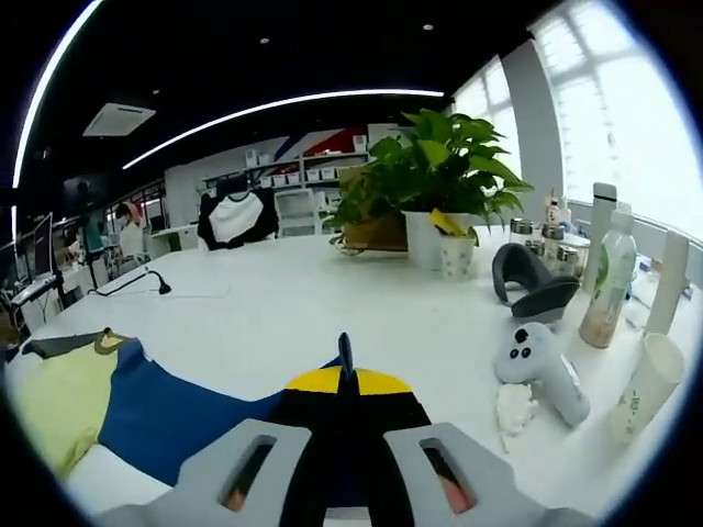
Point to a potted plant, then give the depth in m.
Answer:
[439, 176], 0.400 m

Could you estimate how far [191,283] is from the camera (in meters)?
0.512

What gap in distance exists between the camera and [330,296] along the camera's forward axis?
403mm

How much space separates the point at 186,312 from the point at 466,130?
2.021 feet

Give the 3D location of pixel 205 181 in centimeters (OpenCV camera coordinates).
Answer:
(-368.5, -210.8, 492.4)

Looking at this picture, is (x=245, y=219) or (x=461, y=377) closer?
(x=461, y=377)

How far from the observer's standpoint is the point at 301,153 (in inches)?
191.71

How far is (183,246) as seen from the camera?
2.920m

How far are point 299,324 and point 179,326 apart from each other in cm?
21.9

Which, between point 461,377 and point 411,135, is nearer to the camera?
point 461,377

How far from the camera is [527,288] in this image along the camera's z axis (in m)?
0.316

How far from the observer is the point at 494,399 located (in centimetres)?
15.3

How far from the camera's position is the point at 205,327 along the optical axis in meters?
0.310

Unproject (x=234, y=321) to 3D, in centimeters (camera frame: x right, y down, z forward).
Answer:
(-18.3, 9.3, 33.3)

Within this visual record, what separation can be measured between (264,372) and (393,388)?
190mm

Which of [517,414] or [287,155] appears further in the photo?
[287,155]

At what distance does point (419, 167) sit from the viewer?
0.404 metres

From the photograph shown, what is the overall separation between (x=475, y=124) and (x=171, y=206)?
281.54 inches
